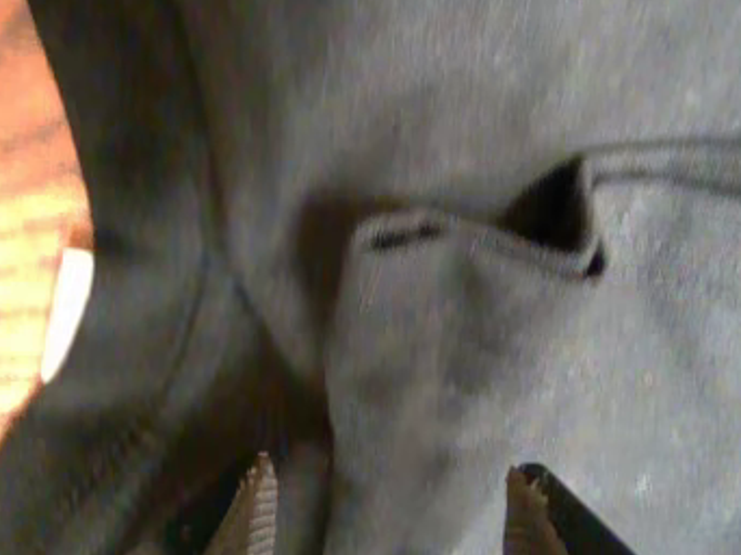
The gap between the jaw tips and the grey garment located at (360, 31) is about three inches.
